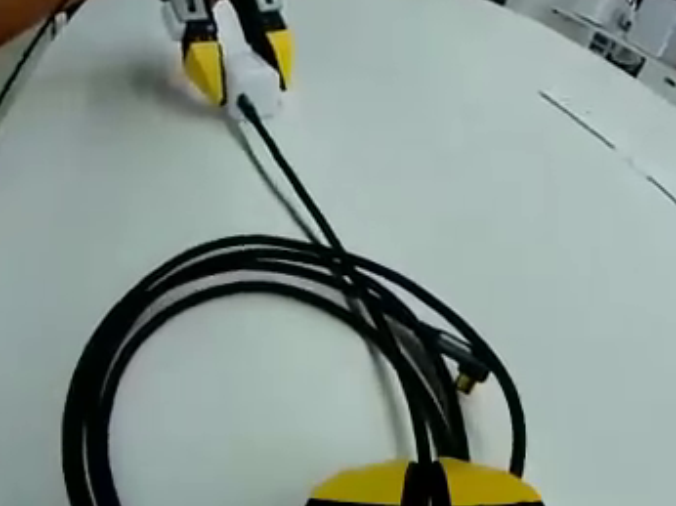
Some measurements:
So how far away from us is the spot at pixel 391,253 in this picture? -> Roughly 20.3 centimetres.
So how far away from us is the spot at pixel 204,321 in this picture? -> Roughly 16.3 centimetres.
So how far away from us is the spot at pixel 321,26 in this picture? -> Roughly 50.8 centimetres.
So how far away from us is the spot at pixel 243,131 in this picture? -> Roughly 27.3 centimetres.
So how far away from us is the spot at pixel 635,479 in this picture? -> Roughly 11.9 centimetres.
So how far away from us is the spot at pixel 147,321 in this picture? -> Roughly 15.7 centimetres.
